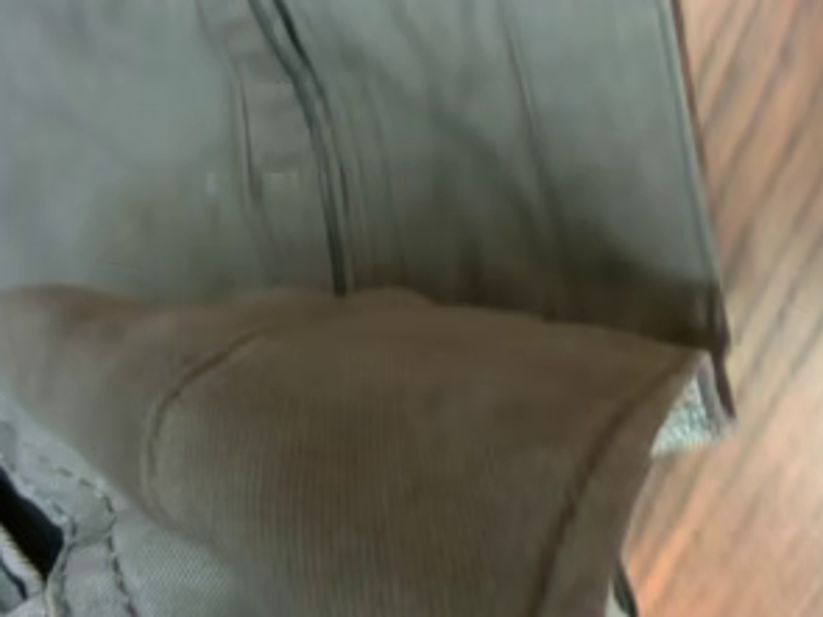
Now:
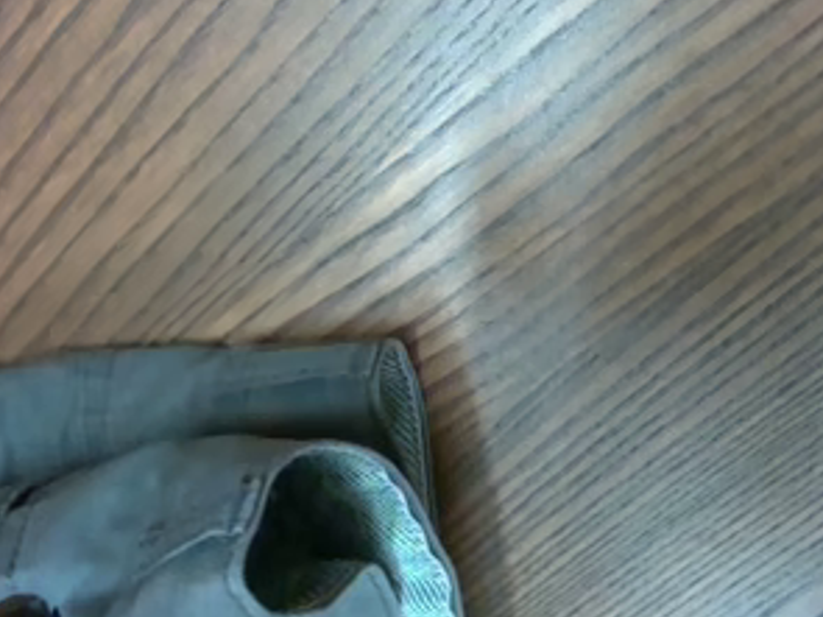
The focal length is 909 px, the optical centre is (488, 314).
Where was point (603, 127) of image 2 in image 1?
out of view
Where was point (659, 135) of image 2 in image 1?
out of view
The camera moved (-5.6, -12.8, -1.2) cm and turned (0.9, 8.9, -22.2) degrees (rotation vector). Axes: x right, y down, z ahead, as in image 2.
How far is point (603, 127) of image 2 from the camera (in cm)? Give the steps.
Match in image 1: out of view, so can't triangulate
Depth by eye ≈ 23.1 cm
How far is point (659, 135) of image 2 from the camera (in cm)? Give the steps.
Match in image 1: out of view, so can't triangulate
Depth by eye ≈ 22.9 cm
